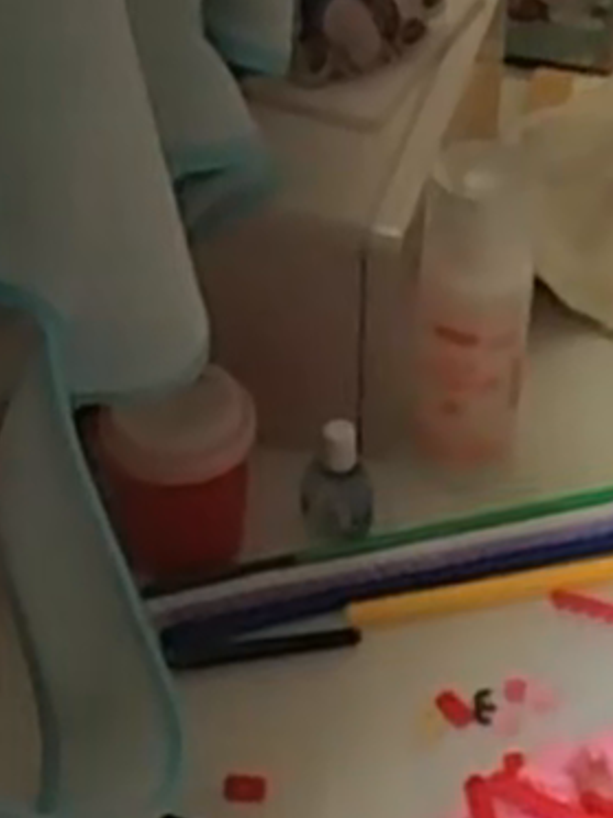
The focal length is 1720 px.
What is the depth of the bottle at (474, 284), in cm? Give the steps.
Opposite edges: (485, 141), (460, 466)
Physical size ≈ 13.4 cm
Size in the image = √((485 − 460)² + (466 − 141)²) = 326 px
Depth = focal length × physical size / size in the image = 1720 × 13.4 / 326 = 70.7 cm
